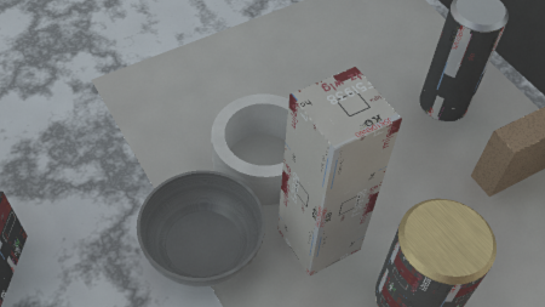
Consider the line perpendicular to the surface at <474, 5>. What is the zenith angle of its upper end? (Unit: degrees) 0 degrees
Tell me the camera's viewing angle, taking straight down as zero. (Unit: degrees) 37 degrees
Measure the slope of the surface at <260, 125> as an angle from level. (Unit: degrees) 90 degrees
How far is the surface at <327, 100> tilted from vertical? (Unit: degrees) 90 degrees
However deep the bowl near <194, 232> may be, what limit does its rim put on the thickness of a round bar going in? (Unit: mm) 107 mm
